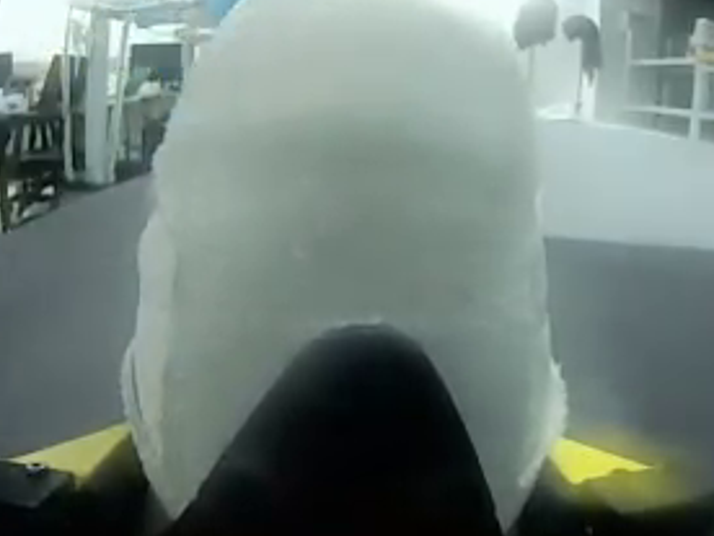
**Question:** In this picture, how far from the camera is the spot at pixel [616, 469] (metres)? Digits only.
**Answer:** 0.086

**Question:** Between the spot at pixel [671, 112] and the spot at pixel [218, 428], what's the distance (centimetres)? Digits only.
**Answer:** 491.0

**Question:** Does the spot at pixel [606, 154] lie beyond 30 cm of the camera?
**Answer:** yes

